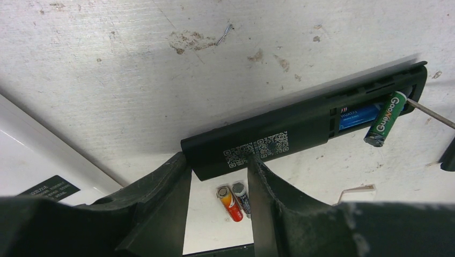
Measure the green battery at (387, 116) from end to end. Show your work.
Physical size ≈ 3.6 cm
Edges: (371, 145), (402, 92)
Apparent size = √((402 - 371)² + (145 - 92)²) = 61 px
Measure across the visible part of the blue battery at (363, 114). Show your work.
Physical size ≈ 2.5 cm
Edges: (339, 122), (380, 109)
Apparent size = √((380 - 339)² + (122 - 109)²) = 43 px
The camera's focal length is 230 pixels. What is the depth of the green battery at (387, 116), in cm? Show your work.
Depth = focal length · physical size / apparent size = 230 · 3.6 / 61 = 13.6 cm
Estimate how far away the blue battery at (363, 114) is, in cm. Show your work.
Depth = focal length · physical size / apparent size = 230 · 2.5 / 43 = 13.4 cm
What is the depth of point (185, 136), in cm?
14.9
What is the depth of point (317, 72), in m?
0.134
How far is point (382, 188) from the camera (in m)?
0.231
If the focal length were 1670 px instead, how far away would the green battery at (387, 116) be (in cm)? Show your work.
Depth = focal length · physical size / apparent size = 1670 · 3.6 / 61 = 98.6 cm
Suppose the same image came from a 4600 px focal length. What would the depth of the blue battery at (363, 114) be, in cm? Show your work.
Depth = focal length · physical size / apparent size = 4600 · 2.5 / 43 = 267.4 cm
